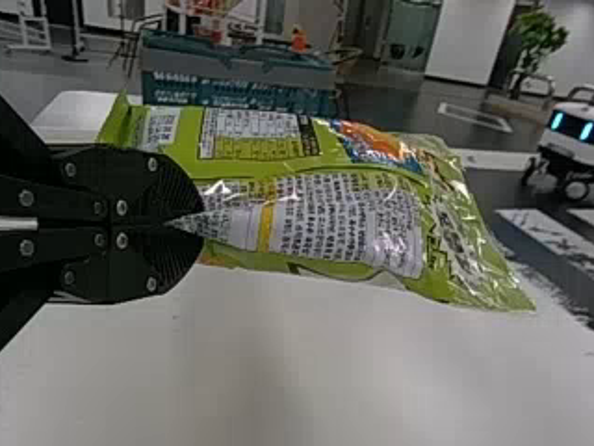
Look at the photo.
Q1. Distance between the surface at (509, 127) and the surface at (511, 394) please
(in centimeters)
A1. That's roughly 628.1 centimeters.

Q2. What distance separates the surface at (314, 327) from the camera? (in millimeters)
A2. Close to 339 millimeters.

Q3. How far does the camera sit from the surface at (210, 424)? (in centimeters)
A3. Depth: 25.4 centimeters.

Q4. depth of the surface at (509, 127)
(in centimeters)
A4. Estimated at 563.5 centimeters.

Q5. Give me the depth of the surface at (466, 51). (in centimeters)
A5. Somewhere near 940.7 centimeters.

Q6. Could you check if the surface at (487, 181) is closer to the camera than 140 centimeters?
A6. no

